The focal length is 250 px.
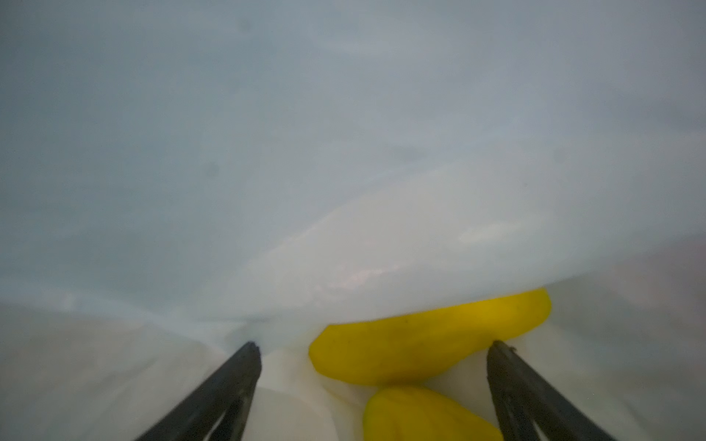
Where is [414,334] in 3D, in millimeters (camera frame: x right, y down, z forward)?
(23, 63, 137)

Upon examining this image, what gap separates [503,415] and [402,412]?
53mm

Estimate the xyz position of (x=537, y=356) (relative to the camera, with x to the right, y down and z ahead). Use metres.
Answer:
(0.084, 0.069, 0.126)

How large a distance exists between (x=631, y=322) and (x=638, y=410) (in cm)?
3.5

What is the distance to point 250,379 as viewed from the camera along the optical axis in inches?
3.50

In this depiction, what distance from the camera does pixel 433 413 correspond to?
4.71 inches

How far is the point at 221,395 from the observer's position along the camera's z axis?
0.073 meters

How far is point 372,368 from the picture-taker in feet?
0.454

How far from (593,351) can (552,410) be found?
0.279 feet

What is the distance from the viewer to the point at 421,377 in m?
0.136

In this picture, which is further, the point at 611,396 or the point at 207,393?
the point at 611,396

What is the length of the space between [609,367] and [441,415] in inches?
3.21

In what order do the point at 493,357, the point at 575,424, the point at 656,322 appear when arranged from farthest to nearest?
the point at 656,322 > the point at 493,357 > the point at 575,424

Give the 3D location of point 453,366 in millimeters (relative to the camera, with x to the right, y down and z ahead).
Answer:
(45, 80, 137)

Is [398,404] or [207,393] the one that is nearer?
[207,393]

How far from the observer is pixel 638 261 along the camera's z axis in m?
0.129

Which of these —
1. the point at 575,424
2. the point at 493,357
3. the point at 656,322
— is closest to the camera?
the point at 575,424

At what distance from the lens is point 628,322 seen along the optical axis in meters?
0.120

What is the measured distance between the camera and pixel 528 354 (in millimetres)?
128

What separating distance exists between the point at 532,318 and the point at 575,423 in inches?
3.35

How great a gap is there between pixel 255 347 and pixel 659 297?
0.187 m

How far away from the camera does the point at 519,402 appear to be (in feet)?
0.257
